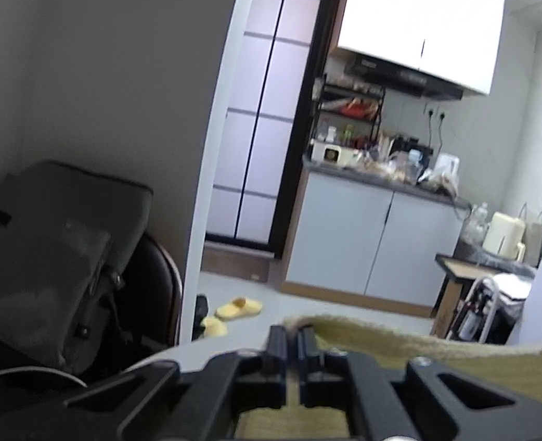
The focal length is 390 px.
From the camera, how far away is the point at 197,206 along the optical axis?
0.873 m

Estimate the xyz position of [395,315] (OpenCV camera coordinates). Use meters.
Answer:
(0.753, 0.569, 2.199)

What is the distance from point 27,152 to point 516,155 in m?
2.897

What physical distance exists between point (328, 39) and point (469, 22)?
90.6 cm

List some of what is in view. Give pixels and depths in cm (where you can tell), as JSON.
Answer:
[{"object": "towel", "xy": [499, 366]}, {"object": "grey bag", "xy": [51, 255], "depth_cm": 61.5}]

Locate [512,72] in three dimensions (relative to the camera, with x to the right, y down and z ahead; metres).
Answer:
(1.736, -1.116, 2.259)

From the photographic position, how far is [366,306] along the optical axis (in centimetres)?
221.3

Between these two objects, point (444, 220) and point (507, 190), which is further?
point (507, 190)

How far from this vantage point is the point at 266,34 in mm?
2327

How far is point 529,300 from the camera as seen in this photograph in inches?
44.43

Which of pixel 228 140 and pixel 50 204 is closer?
pixel 50 204

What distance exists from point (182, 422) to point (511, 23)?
3137 mm

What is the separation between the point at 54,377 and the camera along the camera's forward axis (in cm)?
53.7

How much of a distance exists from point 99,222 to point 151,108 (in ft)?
0.894

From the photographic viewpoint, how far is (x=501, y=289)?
121.5 centimetres

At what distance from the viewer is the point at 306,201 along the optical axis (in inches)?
81.20

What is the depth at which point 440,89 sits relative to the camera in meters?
2.004

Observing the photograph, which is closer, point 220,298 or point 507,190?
point 220,298
